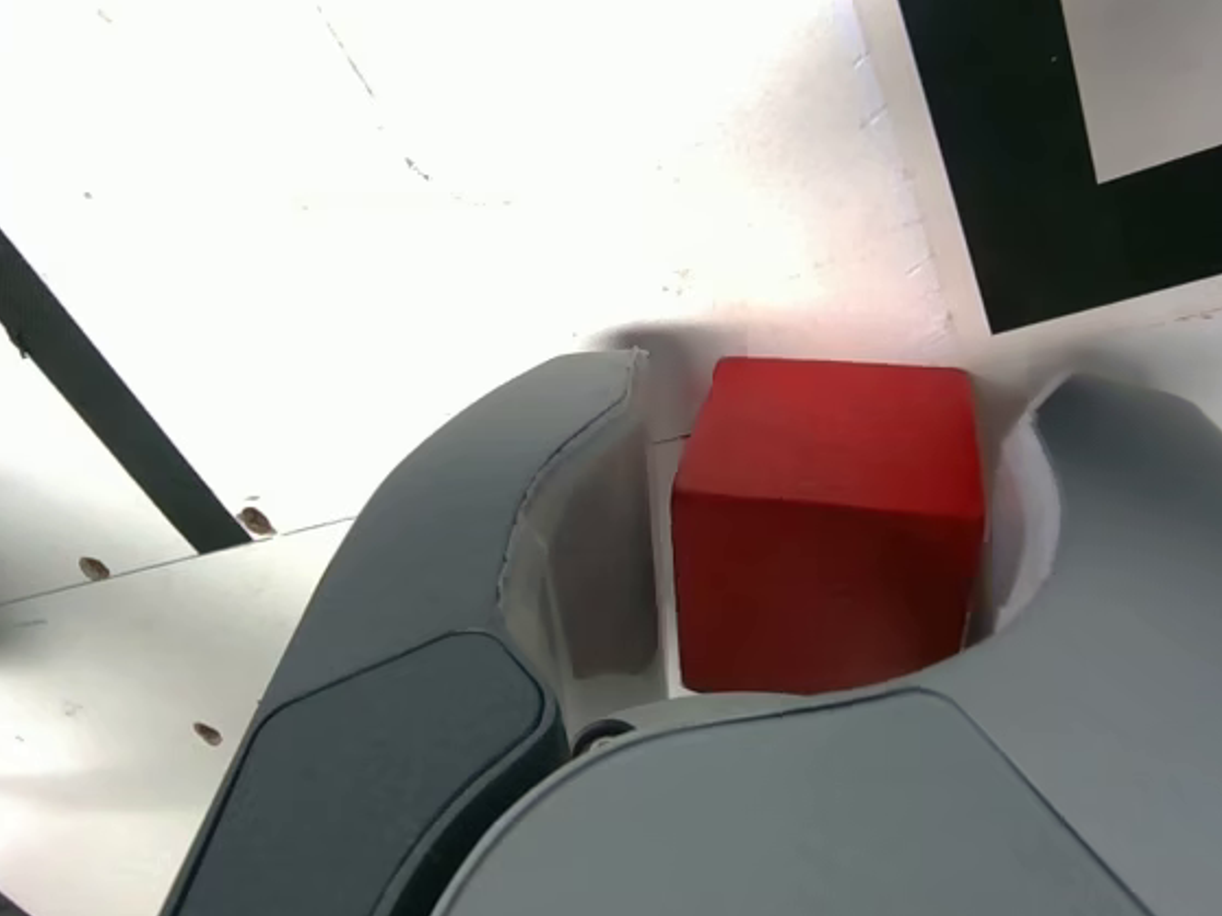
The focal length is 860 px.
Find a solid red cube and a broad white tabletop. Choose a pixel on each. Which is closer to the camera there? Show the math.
Solid red cube: at (831, 525), depth ≈ 11.1 cm
Broad white tabletop: at (444, 175), depth ≈ 13.9 cm
Compare the depths: 11.1 < 13.9
Closer to the camera: solid red cube
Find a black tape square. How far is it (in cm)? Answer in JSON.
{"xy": [1039, 206], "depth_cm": 12.0}
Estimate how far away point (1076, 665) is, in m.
0.06
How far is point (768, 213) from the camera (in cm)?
13.0
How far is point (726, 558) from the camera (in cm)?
11.7
